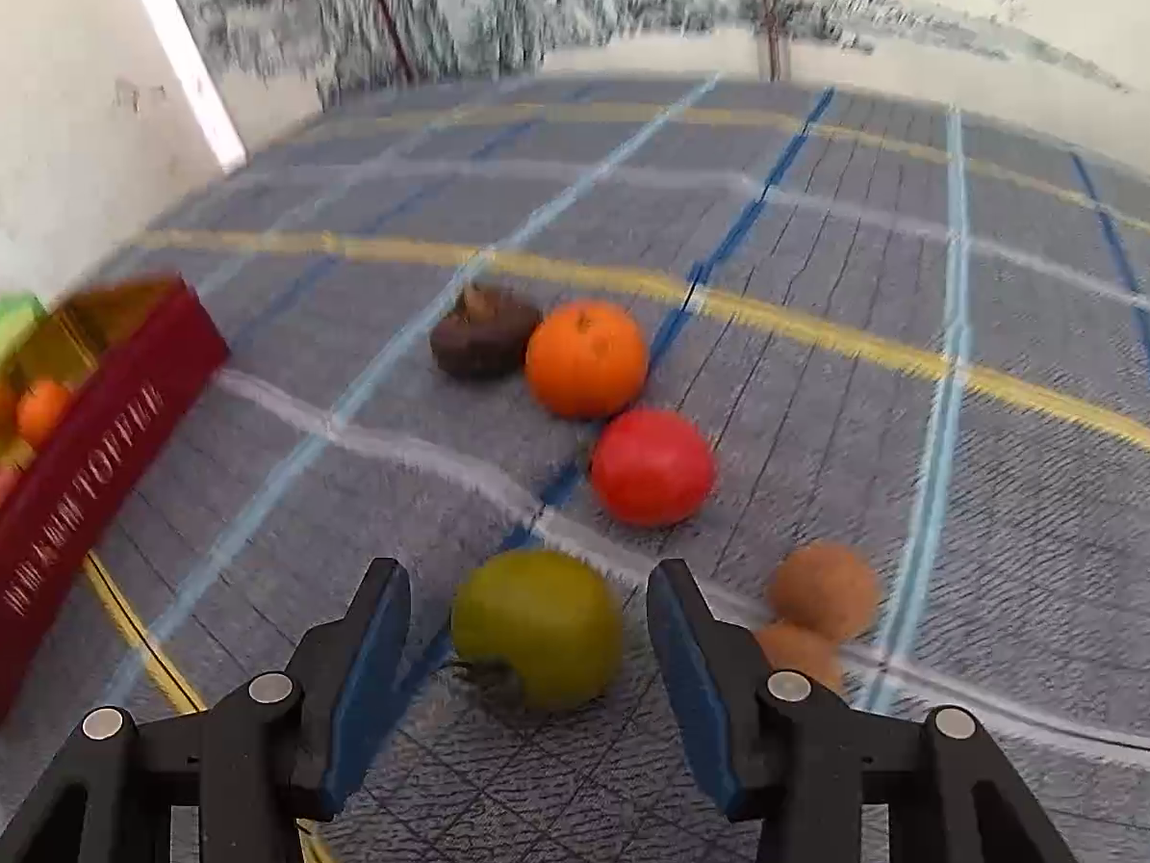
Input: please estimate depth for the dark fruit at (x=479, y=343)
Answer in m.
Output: 0.201 m
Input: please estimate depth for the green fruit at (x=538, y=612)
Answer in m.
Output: 0.114 m
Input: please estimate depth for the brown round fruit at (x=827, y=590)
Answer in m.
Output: 0.115 m
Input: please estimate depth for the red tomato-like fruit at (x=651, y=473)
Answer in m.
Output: 0.144 m
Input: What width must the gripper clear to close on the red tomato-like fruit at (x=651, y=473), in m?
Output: 0.032 m
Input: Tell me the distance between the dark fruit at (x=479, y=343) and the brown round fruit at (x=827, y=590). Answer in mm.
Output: 135 mm
